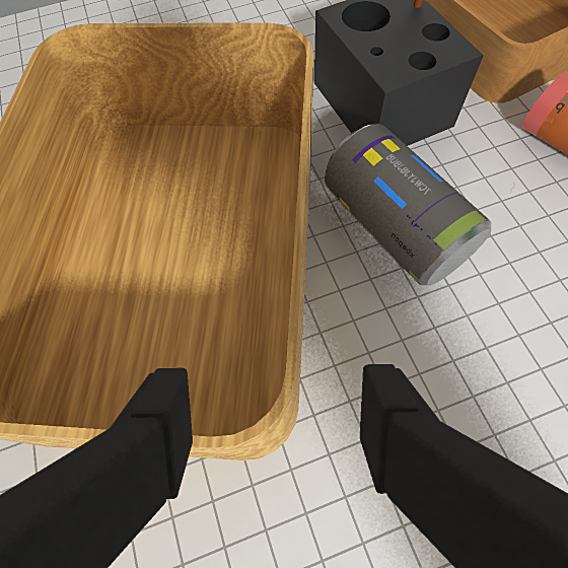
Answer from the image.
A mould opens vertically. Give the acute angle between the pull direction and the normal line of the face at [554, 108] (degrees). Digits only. 54
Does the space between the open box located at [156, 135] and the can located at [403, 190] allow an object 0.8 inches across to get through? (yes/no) no
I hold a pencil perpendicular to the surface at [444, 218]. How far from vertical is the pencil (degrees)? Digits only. 11
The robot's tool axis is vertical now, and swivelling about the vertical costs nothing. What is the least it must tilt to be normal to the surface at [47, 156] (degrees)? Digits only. 90
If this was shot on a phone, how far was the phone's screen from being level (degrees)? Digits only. 26
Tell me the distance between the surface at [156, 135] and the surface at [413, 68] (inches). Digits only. 9.5
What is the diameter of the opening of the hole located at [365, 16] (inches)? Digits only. 1.6
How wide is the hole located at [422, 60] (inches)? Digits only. 0.9
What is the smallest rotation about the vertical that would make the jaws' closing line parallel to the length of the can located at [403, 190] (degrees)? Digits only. 57
